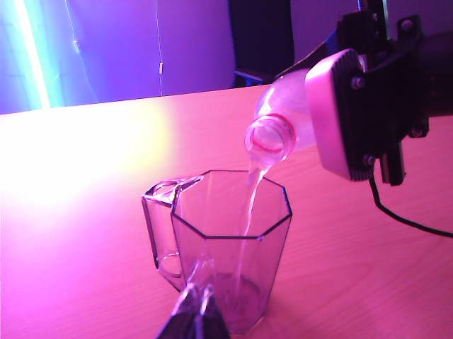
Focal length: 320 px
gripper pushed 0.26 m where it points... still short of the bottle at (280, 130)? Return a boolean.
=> False
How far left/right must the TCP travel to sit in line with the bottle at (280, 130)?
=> 0.040 m right.
